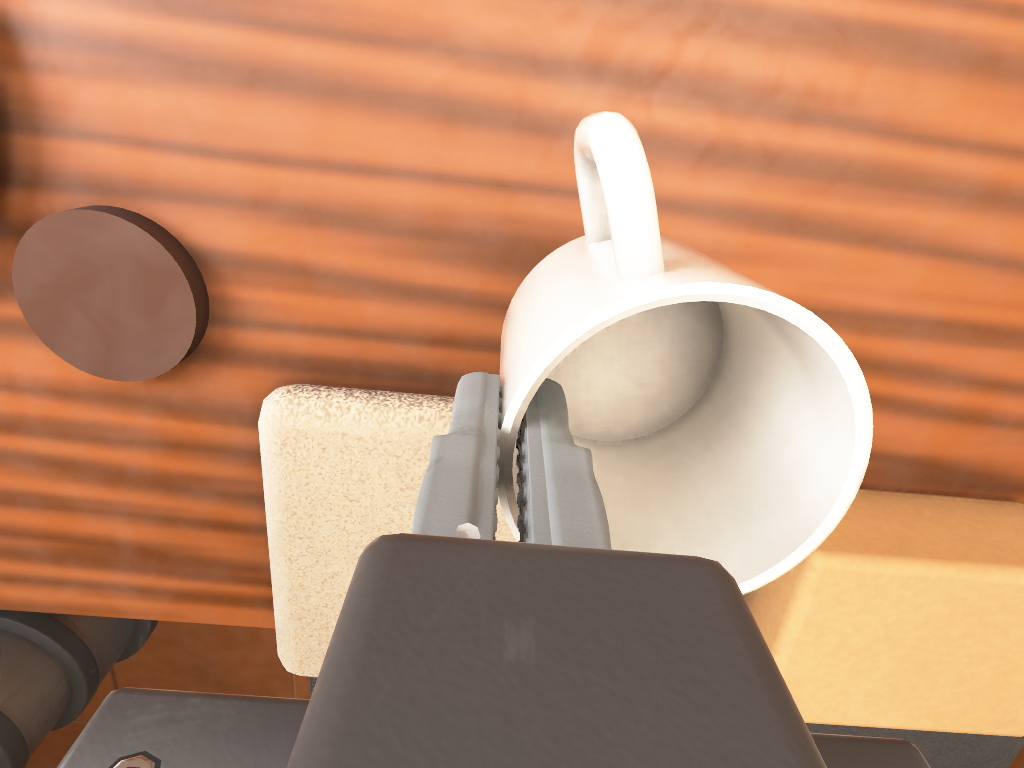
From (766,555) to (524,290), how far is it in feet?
0.350

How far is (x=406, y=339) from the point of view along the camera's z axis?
35.1 cm

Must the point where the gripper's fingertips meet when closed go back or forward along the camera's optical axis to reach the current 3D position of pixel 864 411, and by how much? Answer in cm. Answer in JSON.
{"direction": "back", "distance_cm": 3.1}

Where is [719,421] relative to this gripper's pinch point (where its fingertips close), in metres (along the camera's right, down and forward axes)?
(0.074, 0.008, 0.043)

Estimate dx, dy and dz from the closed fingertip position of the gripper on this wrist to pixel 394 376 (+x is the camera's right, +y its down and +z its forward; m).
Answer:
(-0.070, -0.010, 0.192)

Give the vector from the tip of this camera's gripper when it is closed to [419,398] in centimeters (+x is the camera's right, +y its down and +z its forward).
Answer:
(-5.2, 0.3, 17.5)

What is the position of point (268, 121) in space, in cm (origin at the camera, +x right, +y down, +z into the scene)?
(-12.3, -13.3, 30.3)

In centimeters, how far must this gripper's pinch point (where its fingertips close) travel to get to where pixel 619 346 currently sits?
6.9

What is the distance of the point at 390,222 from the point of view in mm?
324

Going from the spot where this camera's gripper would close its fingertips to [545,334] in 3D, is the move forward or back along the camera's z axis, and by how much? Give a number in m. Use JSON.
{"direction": "back", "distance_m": 0.028}

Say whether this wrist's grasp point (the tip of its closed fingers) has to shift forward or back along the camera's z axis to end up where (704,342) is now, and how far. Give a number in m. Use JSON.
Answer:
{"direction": "forward", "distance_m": 0.052}

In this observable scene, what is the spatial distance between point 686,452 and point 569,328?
10.4 cm

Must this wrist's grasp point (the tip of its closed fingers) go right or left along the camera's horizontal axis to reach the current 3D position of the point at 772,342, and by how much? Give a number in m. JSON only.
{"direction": "right", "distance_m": 0.077}

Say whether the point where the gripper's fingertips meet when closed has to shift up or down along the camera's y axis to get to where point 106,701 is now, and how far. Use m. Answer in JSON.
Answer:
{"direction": "down", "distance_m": 0.025}

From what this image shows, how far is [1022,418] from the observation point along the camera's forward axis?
1.223 feet

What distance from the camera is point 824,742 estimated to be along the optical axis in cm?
6.0

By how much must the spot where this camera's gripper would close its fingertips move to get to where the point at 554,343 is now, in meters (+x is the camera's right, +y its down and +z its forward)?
(0.010, -0.014, -0.038)

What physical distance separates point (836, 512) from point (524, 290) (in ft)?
0.362

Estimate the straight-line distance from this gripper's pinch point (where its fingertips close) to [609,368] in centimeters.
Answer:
6.8

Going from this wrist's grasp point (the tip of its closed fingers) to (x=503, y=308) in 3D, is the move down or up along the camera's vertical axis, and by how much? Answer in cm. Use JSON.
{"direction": "up", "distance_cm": 4.8}
